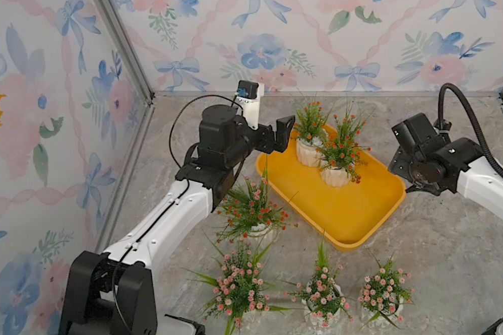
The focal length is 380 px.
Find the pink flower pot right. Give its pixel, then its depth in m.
(381, 298), 0.691 m
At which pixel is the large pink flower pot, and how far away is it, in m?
(240, 288), 0.693 m
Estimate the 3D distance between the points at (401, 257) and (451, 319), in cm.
16.1
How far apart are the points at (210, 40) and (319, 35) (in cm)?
31.9
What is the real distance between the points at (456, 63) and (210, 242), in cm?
89.6
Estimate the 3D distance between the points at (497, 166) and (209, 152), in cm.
45.2
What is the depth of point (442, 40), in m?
1.113
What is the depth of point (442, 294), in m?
0.844
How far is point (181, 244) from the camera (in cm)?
51.1
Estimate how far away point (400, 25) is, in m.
1.072
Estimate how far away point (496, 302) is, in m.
0.835
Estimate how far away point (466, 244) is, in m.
0.917
